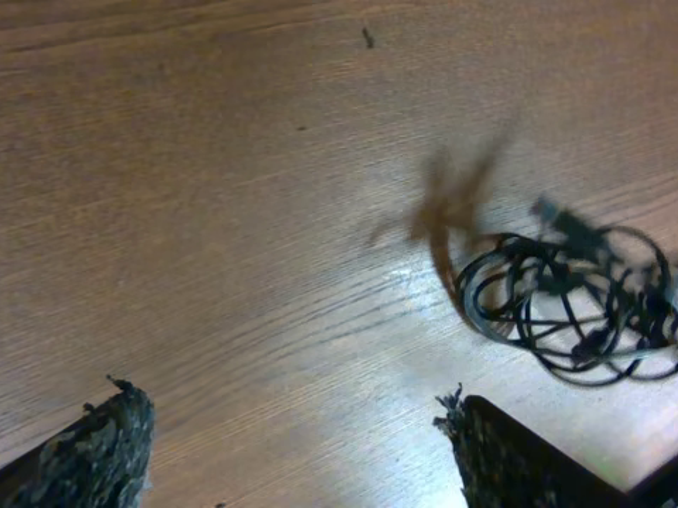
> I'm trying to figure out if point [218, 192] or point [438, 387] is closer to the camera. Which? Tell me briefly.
That's point [218, 192].
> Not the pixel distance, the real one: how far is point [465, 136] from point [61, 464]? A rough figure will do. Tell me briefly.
Looks like 245 mm.
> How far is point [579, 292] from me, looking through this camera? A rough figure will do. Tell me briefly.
Close to 344 mm.
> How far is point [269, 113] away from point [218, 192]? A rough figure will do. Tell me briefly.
About 42 mm, straight-line.
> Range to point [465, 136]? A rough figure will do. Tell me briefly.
Roughly 259 mm.
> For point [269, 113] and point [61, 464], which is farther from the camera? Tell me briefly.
Point [269, 113] is further away.
